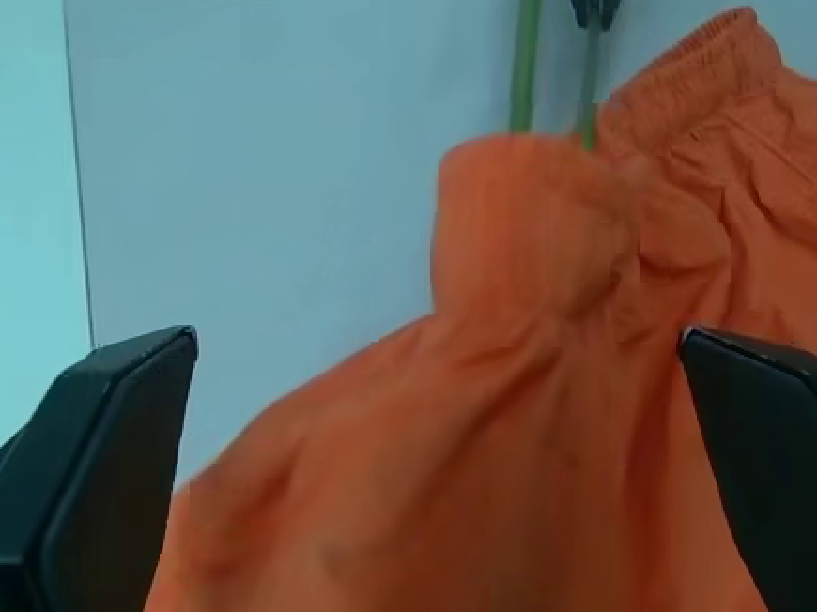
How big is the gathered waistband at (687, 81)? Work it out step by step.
Actual size: about 6.4 cm
Endpoints: (601, 132), (768, 34)
Size in pixels = sqrt((768 - 601)^2 + (132 - 34)^2) = 194 px
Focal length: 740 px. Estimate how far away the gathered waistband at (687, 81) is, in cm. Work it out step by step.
Depth = focal length * actual size / size in pixels = 740 * 6.4 / 194 = 24.4 cm
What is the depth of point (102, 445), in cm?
7.0
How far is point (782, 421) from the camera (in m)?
0.081
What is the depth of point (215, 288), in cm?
33.5
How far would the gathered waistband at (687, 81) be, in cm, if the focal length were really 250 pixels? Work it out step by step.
Depth = focal length * actual size / size in pixels = 250 * 6.4 / 194 = 8.2 cm
